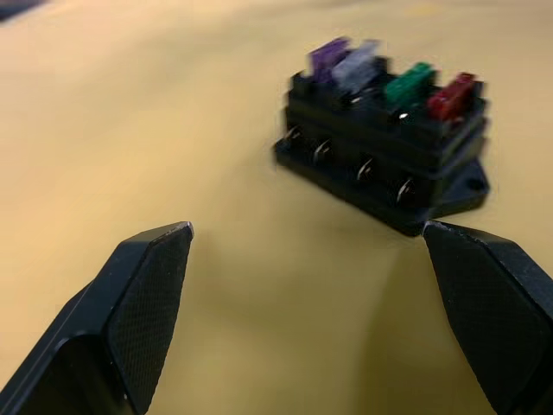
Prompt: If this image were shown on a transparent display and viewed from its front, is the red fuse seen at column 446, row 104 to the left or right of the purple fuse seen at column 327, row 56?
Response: right

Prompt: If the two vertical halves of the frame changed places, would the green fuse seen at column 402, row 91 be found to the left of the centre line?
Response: yes

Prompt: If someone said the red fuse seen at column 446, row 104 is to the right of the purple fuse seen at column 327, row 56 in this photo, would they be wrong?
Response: no

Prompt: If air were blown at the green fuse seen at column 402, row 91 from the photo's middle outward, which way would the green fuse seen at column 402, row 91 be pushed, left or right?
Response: right

